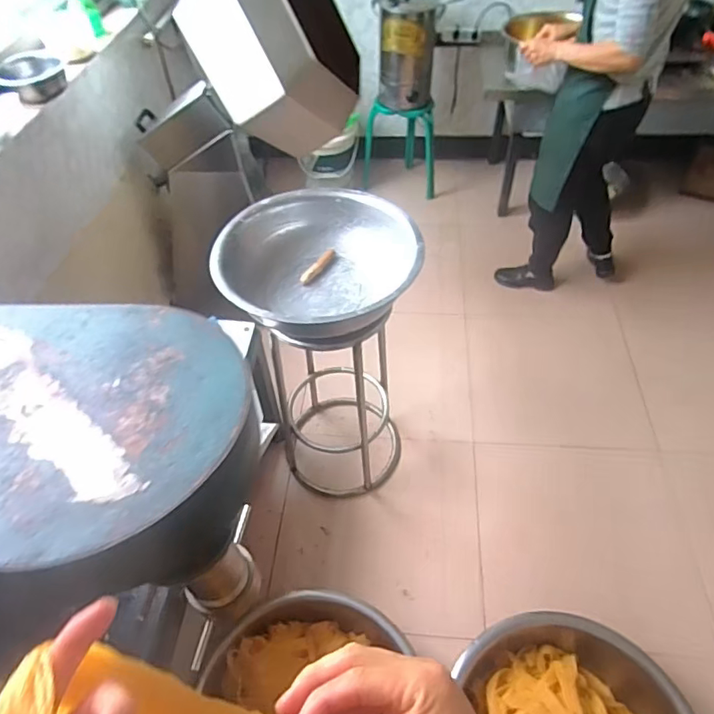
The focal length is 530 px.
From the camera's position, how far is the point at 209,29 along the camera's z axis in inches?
51.64

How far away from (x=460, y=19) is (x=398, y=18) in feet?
1.509

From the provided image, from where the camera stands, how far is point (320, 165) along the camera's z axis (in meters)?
2.440

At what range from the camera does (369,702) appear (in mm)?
299

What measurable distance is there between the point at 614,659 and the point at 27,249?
5.571 ft

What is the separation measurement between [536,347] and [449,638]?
45.64 inches

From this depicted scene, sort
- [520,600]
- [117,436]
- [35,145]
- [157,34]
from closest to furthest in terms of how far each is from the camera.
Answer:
1. [117,436]
2. [35,145]
3. [520,600]
4. [157,34]

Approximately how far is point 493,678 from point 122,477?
3.732 ft

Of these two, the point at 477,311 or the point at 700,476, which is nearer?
the point at 700,476

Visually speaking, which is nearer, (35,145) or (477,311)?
(35,145)

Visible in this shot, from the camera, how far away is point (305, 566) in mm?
1483

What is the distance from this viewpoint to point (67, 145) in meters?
1.360

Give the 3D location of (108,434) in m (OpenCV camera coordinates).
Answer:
(-0.209, 0.065, 0.445)

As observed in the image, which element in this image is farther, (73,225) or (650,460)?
(650,460)

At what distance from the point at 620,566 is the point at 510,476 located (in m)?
0.371

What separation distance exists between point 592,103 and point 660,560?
133.0 centimetres

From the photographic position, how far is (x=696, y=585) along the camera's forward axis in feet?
4.443

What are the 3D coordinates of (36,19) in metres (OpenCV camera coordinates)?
(-0.923, -0.971, 1.522)

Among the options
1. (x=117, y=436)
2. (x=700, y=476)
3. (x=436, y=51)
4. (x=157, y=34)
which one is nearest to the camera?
(x=117, y=436)

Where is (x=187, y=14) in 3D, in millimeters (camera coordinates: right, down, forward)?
(-416, -843, 1301)

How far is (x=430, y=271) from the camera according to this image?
229.5cm

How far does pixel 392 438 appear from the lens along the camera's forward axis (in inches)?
66.32

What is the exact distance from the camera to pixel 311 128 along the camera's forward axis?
5.085ft
